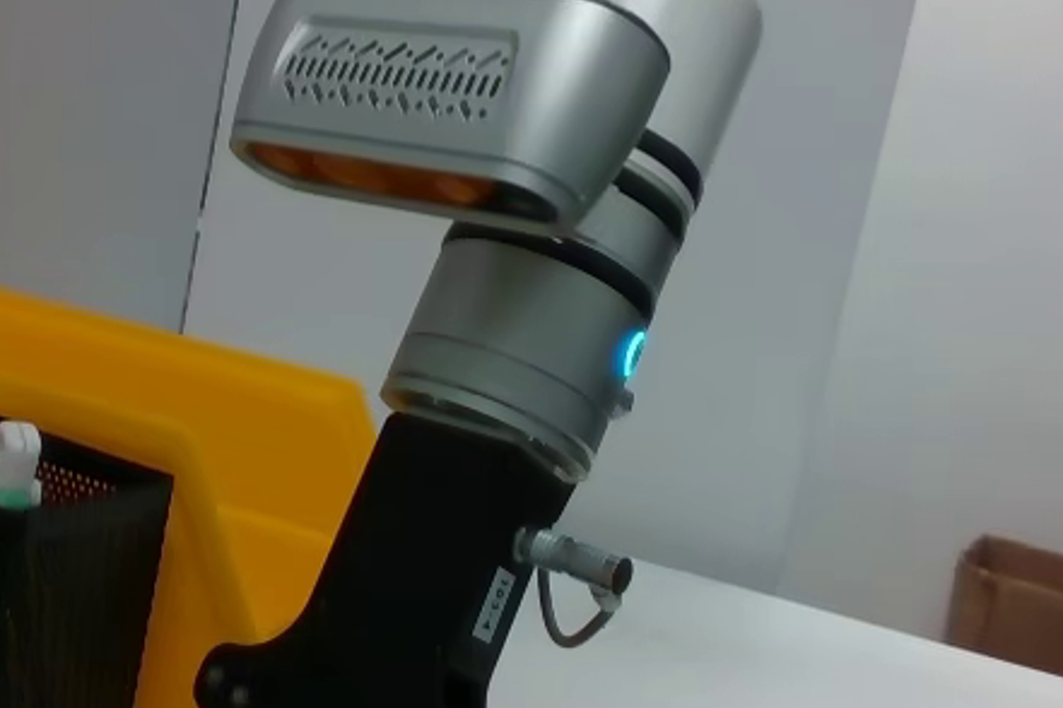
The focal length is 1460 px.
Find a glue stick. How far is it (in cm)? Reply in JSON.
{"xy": [13, 463], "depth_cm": 36.2}
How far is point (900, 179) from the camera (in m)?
2.69
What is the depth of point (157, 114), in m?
0.87
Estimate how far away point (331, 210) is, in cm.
92.6
